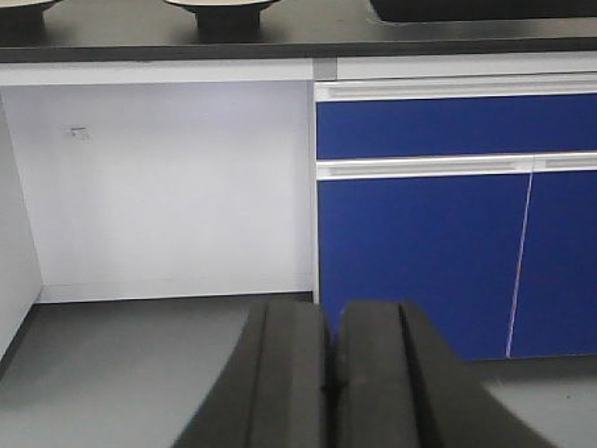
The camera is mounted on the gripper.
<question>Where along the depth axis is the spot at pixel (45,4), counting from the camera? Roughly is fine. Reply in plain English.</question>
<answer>The camera sees the spot at pixel (45,4) at a depth of 1.09 m.</answer>
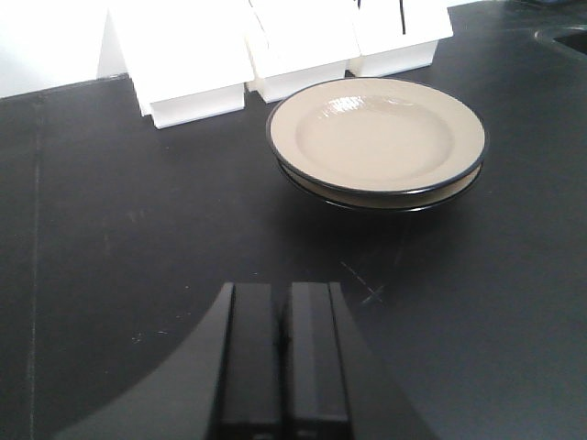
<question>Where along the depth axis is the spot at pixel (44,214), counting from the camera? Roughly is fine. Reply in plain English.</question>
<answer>The camera sees the spot at pixel (44,214) at a depth of 0.51 m.</answer>
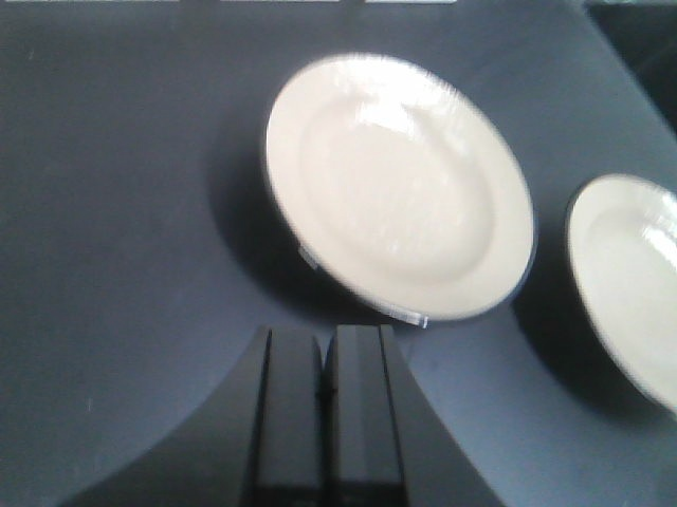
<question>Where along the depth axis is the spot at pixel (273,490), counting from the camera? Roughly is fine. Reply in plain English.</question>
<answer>The camera sees the spot at pixel (273,490) at a depth of 0.07 m.</answer>
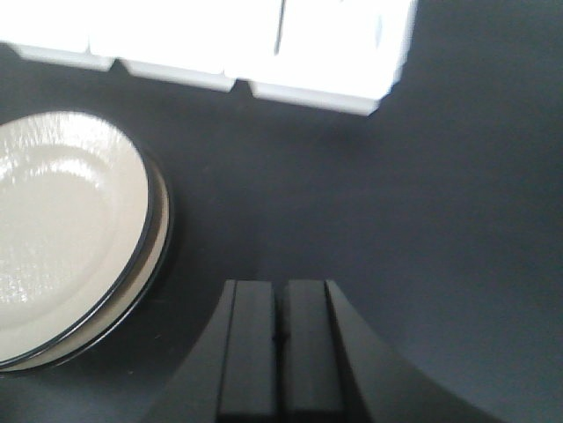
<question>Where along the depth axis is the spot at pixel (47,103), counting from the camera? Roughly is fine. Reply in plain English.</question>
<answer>The camera sees the spot at pixel (47,103) at a depth of 0.52 m.</answer>
